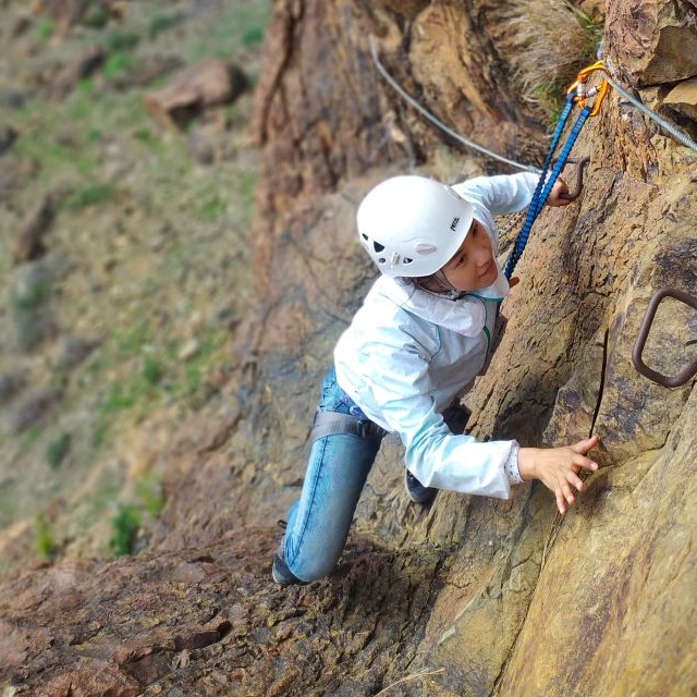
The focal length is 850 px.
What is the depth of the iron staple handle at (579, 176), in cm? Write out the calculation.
Edges: (581, 157), (569, 202)
Physical size ≈ 22.8 cm
Size in pixels = √((581 - 569)² + (202 - 157)²) = 47 px
Distance = focal length × physical size / size in pixels = 850 × 22.8 / 47 = 412.3 cm
